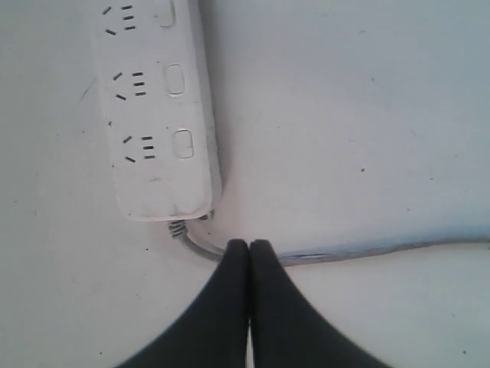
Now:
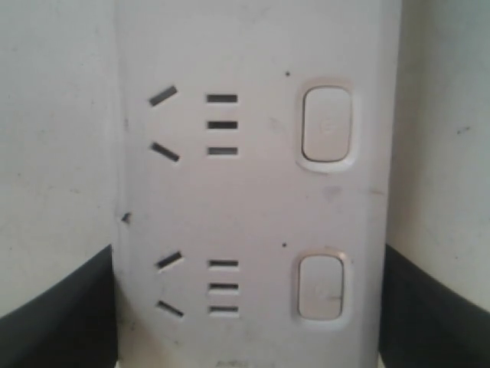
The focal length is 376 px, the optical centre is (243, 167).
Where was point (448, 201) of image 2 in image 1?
[356, 68]
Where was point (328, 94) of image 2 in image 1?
out of view
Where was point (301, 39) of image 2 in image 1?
out of view
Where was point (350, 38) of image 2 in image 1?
out of view
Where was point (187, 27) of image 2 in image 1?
out of view
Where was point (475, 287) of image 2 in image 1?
[363, 112]
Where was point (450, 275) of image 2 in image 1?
[352, 105]
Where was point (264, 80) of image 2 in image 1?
out of view
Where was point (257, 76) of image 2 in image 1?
out of view
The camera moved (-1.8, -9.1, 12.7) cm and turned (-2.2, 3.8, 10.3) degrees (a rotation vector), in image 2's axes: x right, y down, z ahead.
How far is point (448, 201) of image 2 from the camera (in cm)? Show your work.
Same point in image 1: (356, 68)
Lens distortion: small
With the camera's turn undone = (356, 68) rotated by (2.2, -3.8, -10.3) degrees = (310, 38)
Parallax in y = 38 − 201 = -163 px
Pixels from centre = 38 − 167 = -129 px
Depth = (focal length × move down − pixels from centre × move ahead) ÷ parallax = (376 × (-9.1) − (-129) × 12.7) ÷ (-163) = (-3421.6 − (-1638.3)) ÷ (-163) = -1783.3 ÷ (-163) = 10.9 cm
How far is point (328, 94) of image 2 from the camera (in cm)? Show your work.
Same point in image 1: out of view, so can't triangulate
Depth by eye ≈ 7.9 cm
